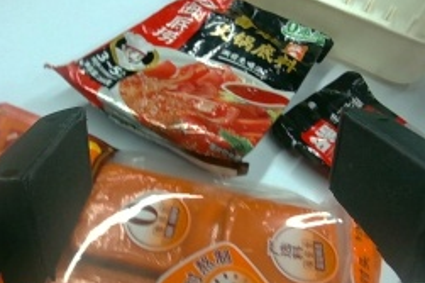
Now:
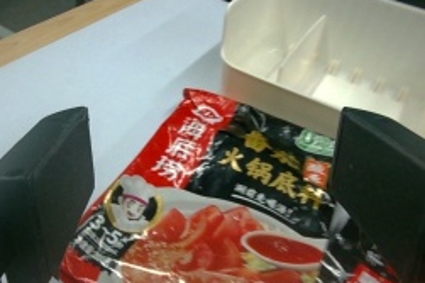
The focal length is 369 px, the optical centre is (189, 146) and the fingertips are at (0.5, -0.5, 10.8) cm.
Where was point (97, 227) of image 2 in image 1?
[102, 60]
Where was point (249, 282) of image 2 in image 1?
[222, 106]
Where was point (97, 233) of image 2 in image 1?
[102, 64]
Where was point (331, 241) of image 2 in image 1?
[299, 102]
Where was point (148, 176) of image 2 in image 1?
[149, 37]
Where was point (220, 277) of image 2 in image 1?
[199, 99]
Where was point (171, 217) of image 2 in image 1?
[164, 65]
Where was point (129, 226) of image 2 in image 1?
[128, 65]
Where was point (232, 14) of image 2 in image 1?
out of view
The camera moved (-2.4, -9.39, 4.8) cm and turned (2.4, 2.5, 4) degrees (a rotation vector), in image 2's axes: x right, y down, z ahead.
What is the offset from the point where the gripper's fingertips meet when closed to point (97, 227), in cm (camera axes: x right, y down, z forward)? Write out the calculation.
Same point in image 1: (102, 60)
Lens distortion: small
With the camera's turn undone = (102, 60) rotated by (-2.4, -2.5, -4) degrees = (80, 82)
Parallax in y = 82 - 227 = -145 px
Pixels from centre = 82 - 146 = -64 px
Depth = (focal length * move down - pixels from centre * move ahead) / parallax = (369 * (-9.39) - (-64) * 4.8) / (-145) = (-3464.91 - (-307.2)) / (-145) = -3157.71 / (-145) = 21.8 cm
Right of the camera = (x - centre x) * depth / focal length = (97 - 189) * 21.8 / 369 = -5.4 cm
Down from the camera = (y - centre y) * depth / focal length = (227 - 146) * 21.8 / 369 = 4.8 cm
Offset = (right, down, depth) - fingertips = (-5.4, 4.8, 21.8) - (0.5, -0.5, 10.8) = (-5.9, 5.3, 11.0) cm
Would closing now pinch that exact spot? no
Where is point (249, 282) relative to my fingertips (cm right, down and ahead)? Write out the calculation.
Same point in image 1: (222, 106)
Lens distortion: small
With the camera's turn undone = (222, 106) rotated by (-2.4, -2.5, -4) degrees = (203, 120)
Parallax in y = 120 - 282 = -162 px
Pixels from centre = 120 - 146 = -26 px
Depth = (focal length * move down - pixels from centre * move ahead) / parallax = (369 * (-9.39) - (-26) * 4.8) / (-162) = (-3464.91 - (-124.8)) / (-162) = -3340.11 / (-162) = 20.6 cm
Right of the camera = (x - centre x) * depth / focal length = (249 - 189) * 20.6 / 369 = 3.3 cm
Down from the camera = (y - centre y) * depth / focal length = (282 - 146) * 20.6 / 369 = 7.6 cm
Offset = (right, down, depth) - fingertips = (3.3, 7.6, 20.6) - (0.5, -0.5, 10.8) = (2.8, 8.1, 9.8) cm
Would closing now pinch that exact spot? no
